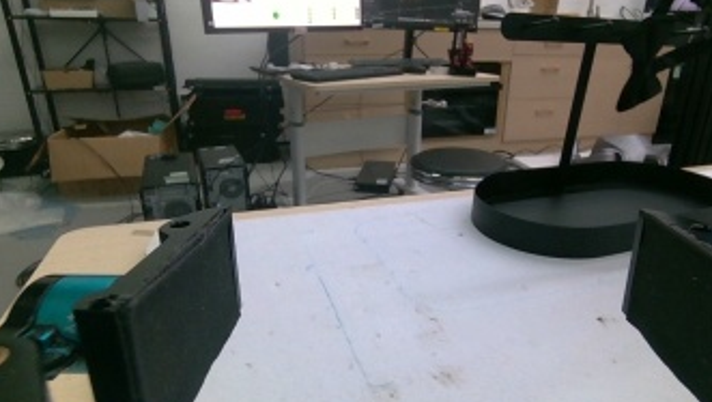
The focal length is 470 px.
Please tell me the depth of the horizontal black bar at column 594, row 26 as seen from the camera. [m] 0.4 m.
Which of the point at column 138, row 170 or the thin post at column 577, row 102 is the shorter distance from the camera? The thin post at column 577, row 102.
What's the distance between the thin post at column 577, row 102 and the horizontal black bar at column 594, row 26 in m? 0.1 m.
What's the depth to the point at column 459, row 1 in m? 2.0 m.
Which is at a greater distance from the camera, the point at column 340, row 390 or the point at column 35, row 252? The point at column 35, row 252.
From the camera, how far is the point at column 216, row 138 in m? 2.8 m.
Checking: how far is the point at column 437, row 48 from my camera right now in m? 2.8 m.
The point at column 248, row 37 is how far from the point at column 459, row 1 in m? 1.5 m.
